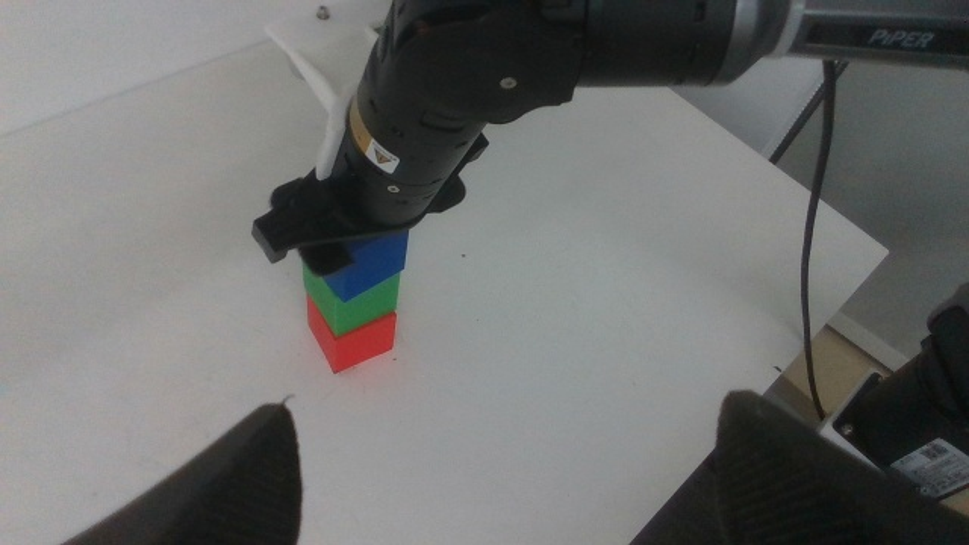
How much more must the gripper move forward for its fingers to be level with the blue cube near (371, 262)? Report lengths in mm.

That'd be 304 mm.

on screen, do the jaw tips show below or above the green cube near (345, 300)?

In the frame, the jaw tips are below the green cube near (345, 300).

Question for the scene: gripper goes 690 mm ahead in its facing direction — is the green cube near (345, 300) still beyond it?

no

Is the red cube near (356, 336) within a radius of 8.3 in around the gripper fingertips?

no

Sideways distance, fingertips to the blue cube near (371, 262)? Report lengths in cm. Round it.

7 cm left, more or less.

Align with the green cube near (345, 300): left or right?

From what I can see, left.

